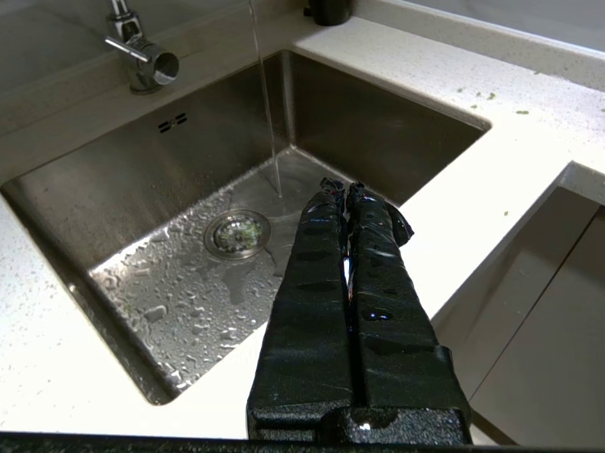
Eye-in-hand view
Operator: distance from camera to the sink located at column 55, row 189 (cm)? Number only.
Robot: 56.8
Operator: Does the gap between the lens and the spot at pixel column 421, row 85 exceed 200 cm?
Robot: Nope
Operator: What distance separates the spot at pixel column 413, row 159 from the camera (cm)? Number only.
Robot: 66.1
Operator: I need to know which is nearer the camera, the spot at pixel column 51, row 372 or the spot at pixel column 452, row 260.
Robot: spot at pixel column 51, row 372
